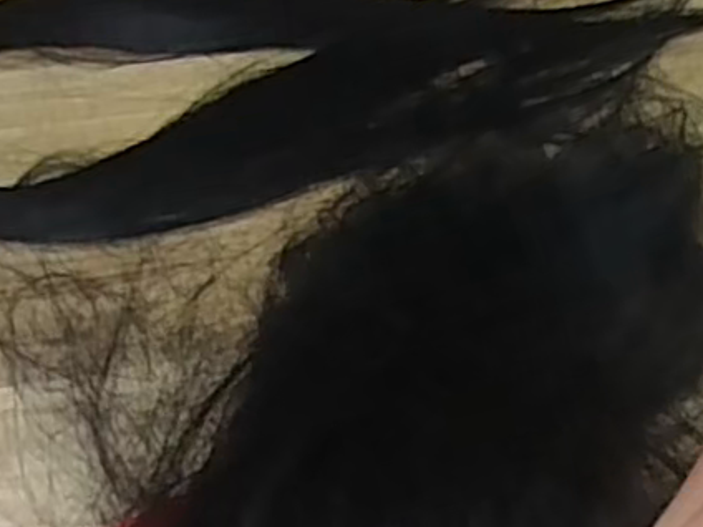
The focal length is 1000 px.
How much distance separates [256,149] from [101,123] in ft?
0.215

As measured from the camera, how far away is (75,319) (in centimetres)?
36.2

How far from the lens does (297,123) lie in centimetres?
40.6

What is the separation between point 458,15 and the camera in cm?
44.6

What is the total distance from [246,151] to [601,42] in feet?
0.544

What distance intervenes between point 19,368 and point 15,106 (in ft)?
0.395

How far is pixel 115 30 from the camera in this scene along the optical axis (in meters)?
0.438

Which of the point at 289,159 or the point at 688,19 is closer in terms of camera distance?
the point at 289,159

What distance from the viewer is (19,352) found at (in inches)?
14.00

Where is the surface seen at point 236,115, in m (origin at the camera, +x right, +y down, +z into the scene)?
(-0.047, -0.060, 0.406)

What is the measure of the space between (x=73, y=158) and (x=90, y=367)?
0.306ft

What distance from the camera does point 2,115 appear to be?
16.17 inches

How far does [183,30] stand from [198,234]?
0.362ft

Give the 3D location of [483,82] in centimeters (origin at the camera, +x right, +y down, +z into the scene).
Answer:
(5.6, -7.8, 42.7)

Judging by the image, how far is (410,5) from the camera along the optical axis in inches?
17.60

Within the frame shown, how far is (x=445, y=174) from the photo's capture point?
1.213ft

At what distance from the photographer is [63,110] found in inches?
16.21

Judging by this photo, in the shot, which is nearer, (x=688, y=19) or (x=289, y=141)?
(x=289, y=141)

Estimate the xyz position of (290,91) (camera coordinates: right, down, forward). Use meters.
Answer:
(-0.025, -0.071, 0.414)

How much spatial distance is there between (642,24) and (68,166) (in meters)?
0.257
